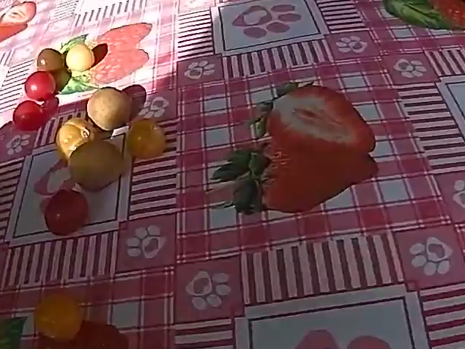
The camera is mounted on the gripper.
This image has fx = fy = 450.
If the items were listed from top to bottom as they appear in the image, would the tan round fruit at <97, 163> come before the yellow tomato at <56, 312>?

yes

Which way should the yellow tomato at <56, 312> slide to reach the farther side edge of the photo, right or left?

right

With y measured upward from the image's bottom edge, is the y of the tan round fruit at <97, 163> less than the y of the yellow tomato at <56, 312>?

no

